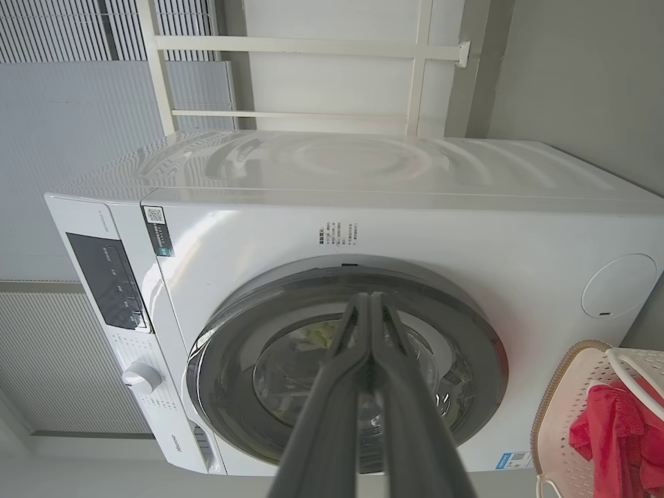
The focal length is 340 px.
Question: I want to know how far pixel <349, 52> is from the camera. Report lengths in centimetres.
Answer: 92.6 cm

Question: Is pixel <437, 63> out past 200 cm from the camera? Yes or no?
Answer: No

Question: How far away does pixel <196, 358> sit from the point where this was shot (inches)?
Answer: 17.8 in

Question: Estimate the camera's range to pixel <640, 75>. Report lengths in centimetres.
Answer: 43.5 cm

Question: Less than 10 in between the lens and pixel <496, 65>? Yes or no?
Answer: No

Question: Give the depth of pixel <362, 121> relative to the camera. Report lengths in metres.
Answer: 1.039 m

